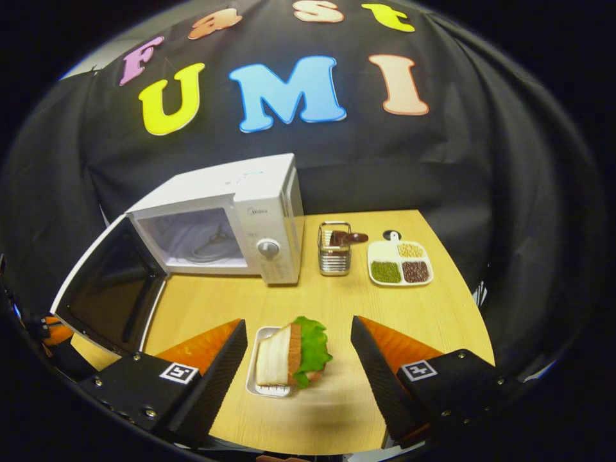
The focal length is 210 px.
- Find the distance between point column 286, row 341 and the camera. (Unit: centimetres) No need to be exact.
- Looking through the camera, point column 286, row 341 is about 23 centimetres away.
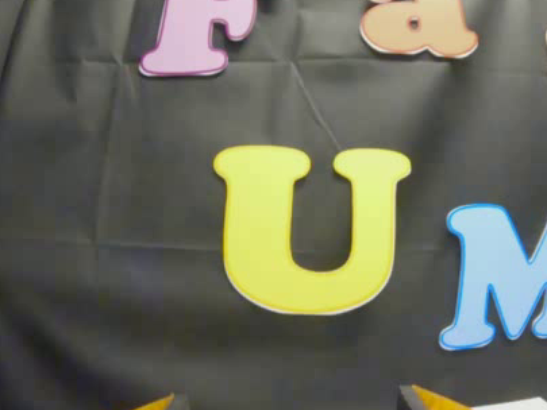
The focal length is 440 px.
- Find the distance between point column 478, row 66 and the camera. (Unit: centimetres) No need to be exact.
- Looking through the camera, point column 478, row 66 is about 81 centimetres away.
